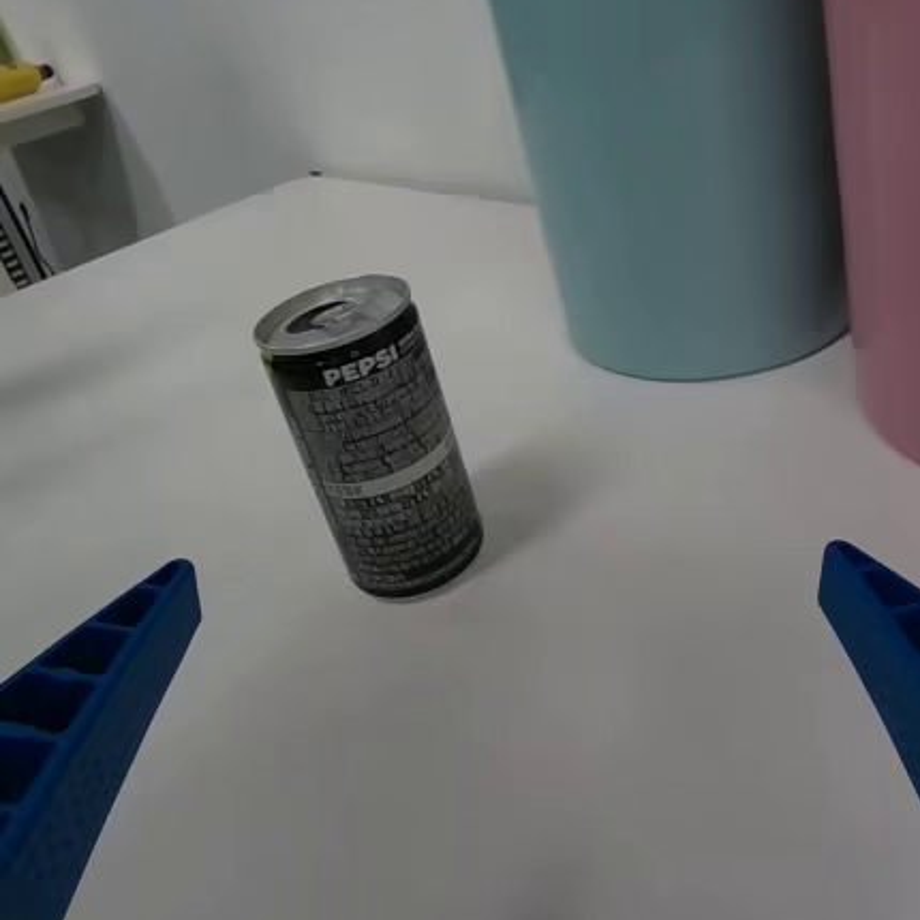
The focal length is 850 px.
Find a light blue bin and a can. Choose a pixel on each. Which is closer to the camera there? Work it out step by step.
Light blue bin: at (662, 35), depth ≈ 31.0 cm
Can: at (358, 386), depth ≈ 25.7 cm
Comparison: 25.7 < 31.0
Answer: can
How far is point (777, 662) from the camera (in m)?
0.236
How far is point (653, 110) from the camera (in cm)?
32.5
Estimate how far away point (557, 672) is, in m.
0.251
